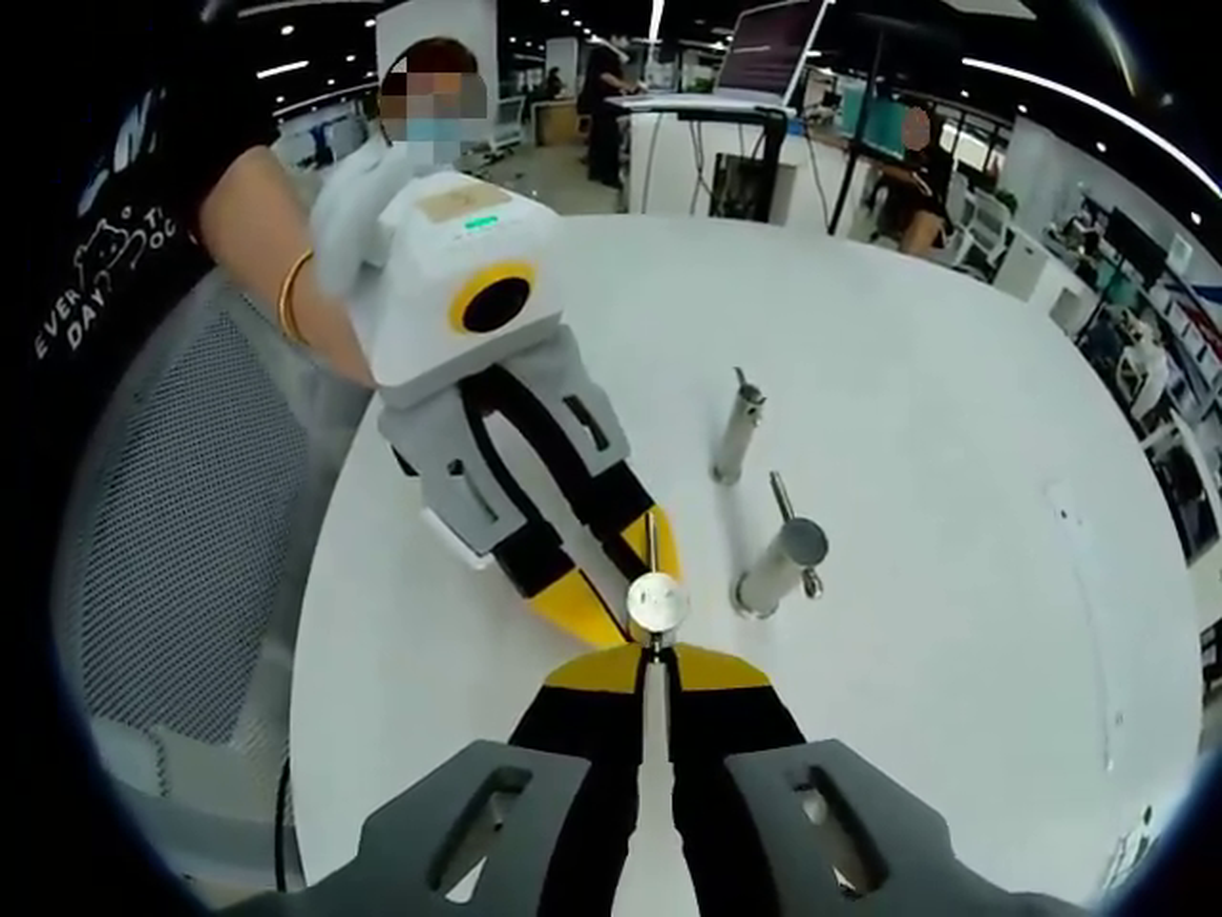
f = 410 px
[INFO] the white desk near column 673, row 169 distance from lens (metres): 1.518
